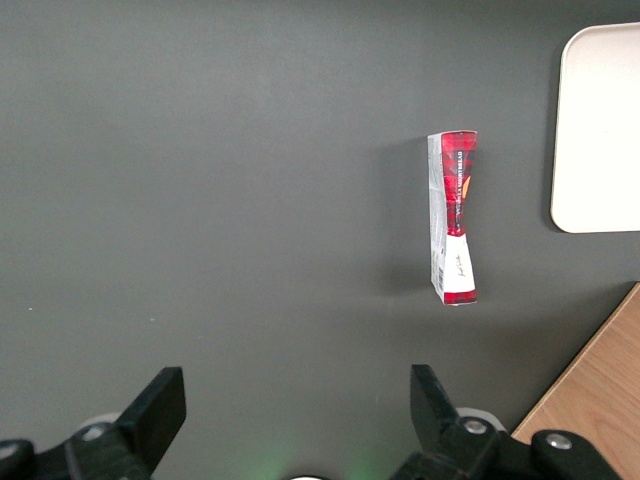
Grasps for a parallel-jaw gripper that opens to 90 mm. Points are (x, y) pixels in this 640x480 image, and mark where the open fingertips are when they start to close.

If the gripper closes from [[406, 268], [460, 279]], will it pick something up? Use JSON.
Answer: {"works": false, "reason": "finger_hits_object"}

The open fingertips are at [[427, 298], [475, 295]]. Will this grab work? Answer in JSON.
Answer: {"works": false, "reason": "off_balance"}

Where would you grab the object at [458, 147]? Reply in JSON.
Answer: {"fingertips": [[425, 220], [475, 217]]}

